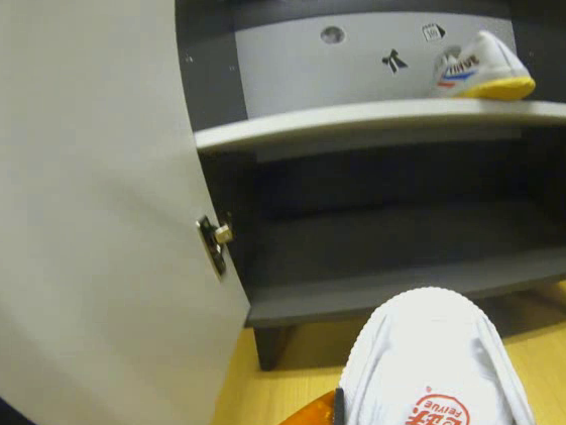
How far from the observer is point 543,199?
406mm

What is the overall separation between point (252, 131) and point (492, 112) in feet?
0.683

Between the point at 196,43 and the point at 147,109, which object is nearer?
the point at 147,109

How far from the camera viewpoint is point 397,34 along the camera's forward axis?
0.403 metres

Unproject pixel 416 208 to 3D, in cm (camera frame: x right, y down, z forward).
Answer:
(21.3, -1.1, 48.8)

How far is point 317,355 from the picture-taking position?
38.9 cm

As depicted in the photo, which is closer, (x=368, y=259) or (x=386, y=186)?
(x=368, y=259)

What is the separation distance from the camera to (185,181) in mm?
254

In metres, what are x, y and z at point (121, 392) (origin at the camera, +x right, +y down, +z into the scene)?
(-0.096, 0.101, 0.134)

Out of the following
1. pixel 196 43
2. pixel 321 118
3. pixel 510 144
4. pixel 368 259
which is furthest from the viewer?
pixel 510 144

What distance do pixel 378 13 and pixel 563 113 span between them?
325mm

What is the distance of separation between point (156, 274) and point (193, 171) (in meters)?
0.109

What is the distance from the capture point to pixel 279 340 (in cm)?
43.4

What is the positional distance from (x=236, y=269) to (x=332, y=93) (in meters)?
0.313

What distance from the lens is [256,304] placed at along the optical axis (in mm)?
340

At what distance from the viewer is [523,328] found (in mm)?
311

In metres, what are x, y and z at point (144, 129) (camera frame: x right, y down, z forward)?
(-0.098, -0.066, 0.203)

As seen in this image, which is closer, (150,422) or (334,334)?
(150,422)

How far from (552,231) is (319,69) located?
0.431 m

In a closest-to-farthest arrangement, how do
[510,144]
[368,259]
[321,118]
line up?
1. [321,118]
2. [368,259]
3. [510,144]

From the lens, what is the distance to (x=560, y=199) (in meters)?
0.354

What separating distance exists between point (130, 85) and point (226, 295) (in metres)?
0.219

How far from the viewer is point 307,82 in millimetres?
448
